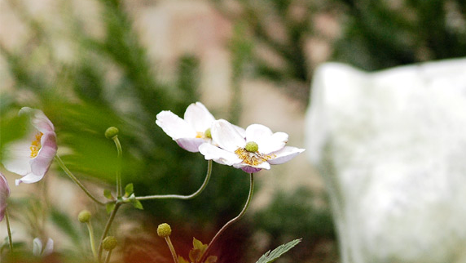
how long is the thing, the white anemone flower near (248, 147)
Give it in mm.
56 mm
